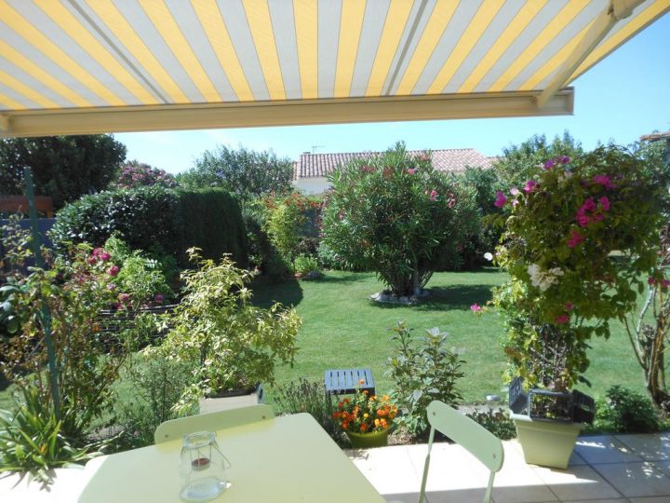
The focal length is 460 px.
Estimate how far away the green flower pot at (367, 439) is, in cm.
405.5
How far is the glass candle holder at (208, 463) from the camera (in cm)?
179.0
